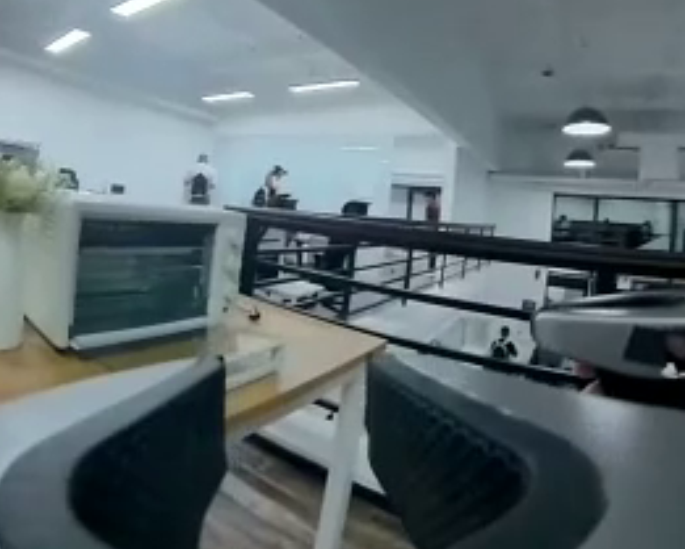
The range from the camera to the toaster oven at 129,271 is 70.1 centimetres.
Between the spot at 122,411 and the spot at 384,6, the one that comes first in depth is the spot at 122,411.
Measured point to point, the toaster oven at 129,271 and the spot at 135,458 are 72.0 centimetres apart.
